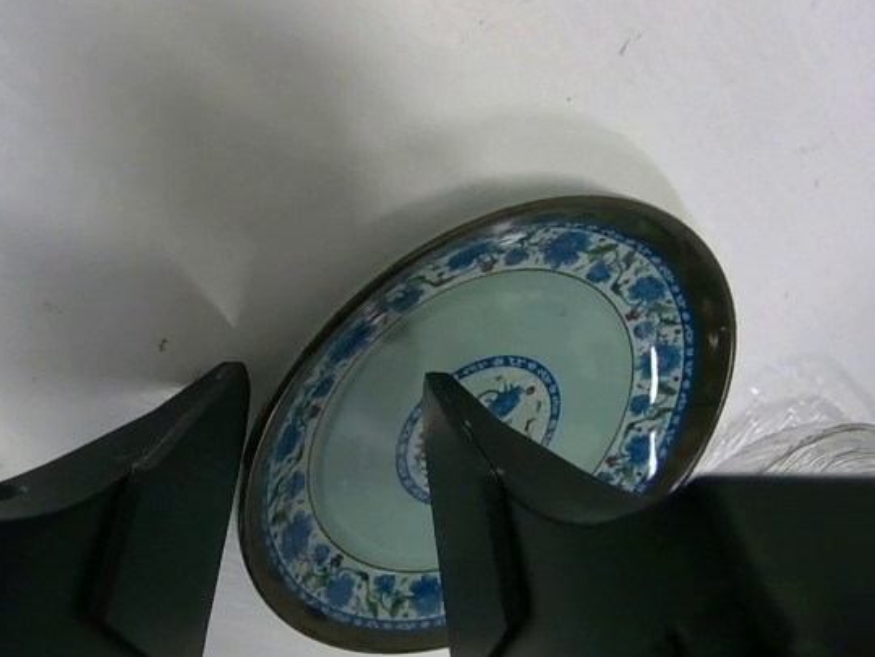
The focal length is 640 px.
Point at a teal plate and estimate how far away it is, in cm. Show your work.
Location: (580, 312)
Edge pixels: (250, 571), (710, 253)
Apparent size = √((710 - 250)² + (571 - 253)²) = 559 px
Actual size ≈ 14.2 cm
Distance from the camera = focal length · actual size / apparent size = 640 · 14.2 / 559 = 16.3 cm
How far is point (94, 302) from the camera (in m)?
0.13
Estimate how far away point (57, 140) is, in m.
0.12
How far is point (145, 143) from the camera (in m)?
0.12
